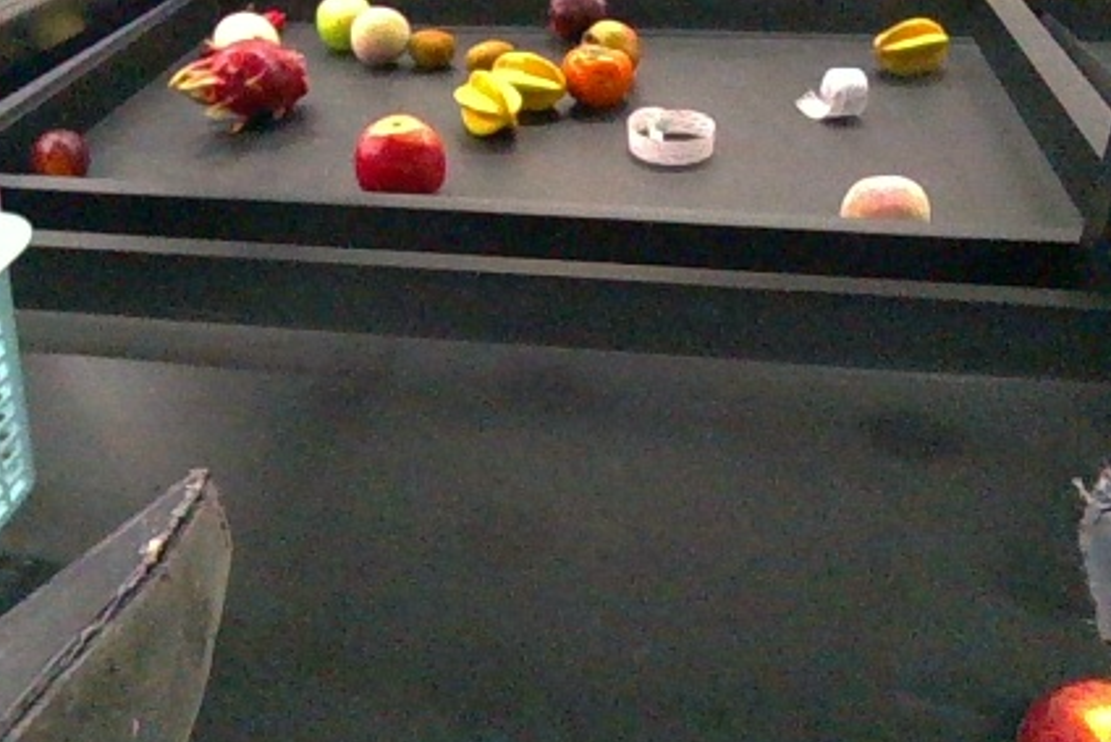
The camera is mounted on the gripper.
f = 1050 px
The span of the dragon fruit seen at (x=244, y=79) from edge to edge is 8.7 cm.
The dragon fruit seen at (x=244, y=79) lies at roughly 119.8 cm from the camera.
